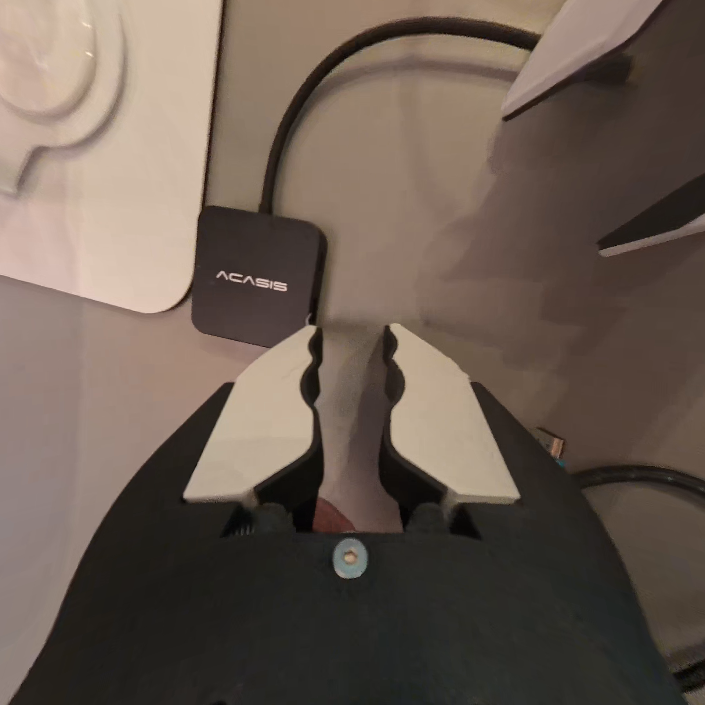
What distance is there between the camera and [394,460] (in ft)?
0.230

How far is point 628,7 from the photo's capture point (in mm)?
61

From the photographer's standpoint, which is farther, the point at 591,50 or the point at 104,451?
the point at 104,451

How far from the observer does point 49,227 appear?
0.160 m

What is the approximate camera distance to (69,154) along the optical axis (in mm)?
150

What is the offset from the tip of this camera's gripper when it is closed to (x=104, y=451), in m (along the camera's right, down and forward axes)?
(-0.159, 0.074, 0.046)

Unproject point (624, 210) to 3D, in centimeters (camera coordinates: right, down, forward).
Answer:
(11.3, -5.9, 12.3)

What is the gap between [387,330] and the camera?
0.133m

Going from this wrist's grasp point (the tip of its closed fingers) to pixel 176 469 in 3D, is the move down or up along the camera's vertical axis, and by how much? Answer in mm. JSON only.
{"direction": "down", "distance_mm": 37}

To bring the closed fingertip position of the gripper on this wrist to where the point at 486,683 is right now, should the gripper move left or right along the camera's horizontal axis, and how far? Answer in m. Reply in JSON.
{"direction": "right", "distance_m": 0.017}

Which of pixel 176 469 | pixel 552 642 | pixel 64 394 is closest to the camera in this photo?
pixel 552 642

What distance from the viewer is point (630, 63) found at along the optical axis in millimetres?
113

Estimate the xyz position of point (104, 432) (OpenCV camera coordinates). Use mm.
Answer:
(-156, 50, 186)

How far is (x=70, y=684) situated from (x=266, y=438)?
4.4cm

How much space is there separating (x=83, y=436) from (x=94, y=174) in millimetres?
155

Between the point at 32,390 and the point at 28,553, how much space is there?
13.3 cm

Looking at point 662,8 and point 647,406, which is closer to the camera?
point 662,8

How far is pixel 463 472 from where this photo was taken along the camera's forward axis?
0.066 metres

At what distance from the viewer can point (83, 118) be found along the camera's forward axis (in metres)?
0.140

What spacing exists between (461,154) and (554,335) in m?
0.090

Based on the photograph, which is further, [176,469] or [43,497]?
[43,497]

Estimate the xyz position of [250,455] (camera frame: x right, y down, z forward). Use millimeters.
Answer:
(-24, 24, 70)

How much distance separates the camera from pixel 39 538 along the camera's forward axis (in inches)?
8.39

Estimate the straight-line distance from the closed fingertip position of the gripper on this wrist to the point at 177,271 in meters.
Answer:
0.098

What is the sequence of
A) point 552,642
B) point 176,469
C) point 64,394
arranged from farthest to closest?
point 64,394, point 176,469, point 552,642

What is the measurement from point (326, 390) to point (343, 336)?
0.031 m

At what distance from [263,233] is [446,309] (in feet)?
0.303
